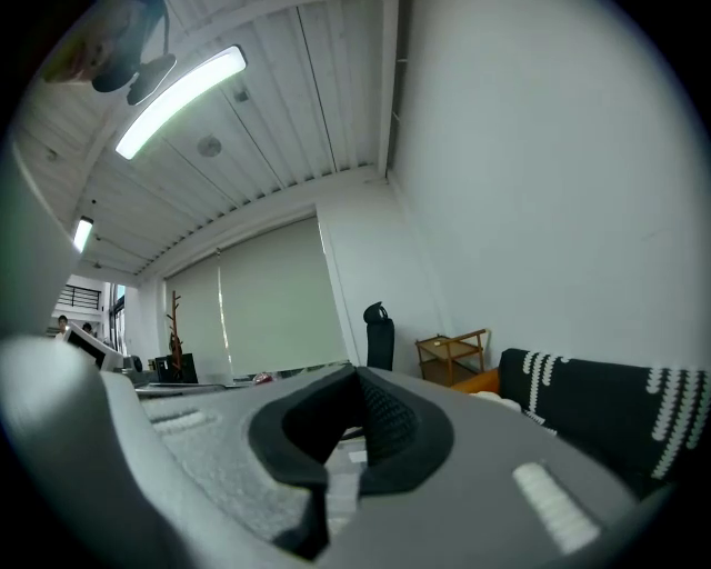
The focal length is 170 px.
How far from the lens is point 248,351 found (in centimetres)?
194.4

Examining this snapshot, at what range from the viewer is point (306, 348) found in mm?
1864

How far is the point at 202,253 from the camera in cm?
220.6

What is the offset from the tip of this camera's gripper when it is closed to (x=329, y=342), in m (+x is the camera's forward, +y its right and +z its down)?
(1.736, -0.296, 0.599)

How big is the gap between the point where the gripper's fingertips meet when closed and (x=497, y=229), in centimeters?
103.7

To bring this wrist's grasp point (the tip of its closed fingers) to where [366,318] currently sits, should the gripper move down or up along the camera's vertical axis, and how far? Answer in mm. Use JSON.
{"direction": "down", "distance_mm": 242}

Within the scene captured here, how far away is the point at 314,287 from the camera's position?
1971 millimetres

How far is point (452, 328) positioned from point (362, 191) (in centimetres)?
191.4

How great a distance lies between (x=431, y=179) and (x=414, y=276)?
94.9 cm

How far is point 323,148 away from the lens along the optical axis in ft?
5.398

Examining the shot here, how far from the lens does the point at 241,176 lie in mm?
1623

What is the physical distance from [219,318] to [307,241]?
5.756ft

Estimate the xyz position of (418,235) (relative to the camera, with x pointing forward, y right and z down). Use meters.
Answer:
(1.744, 0.682, -0.553)

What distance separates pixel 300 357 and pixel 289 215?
6.089 ft

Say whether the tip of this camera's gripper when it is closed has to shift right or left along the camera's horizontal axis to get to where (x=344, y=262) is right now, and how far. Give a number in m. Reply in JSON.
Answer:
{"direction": "left", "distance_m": 0.117}

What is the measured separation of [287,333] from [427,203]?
2.073 m

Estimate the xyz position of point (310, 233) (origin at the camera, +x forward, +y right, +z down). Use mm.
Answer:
(2126, -600, -679)

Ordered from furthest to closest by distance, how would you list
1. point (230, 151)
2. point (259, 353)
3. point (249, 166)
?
point (259, 353), point (249, 166), point (230, 151)

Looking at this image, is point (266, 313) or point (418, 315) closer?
point (418, 315)

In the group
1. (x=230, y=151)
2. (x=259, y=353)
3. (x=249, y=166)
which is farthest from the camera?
(x=259, y=353)

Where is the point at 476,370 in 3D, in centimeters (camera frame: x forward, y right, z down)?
(105.3, 92.2, 65.6)

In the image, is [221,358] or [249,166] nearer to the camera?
[249,166]

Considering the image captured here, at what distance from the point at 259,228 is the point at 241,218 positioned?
14.84 inches

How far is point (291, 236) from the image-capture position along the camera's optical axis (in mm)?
2149

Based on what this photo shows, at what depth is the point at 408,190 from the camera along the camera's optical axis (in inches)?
67.86

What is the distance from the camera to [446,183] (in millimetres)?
1036

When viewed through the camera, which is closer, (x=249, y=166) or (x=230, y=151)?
(x=230, y=151)
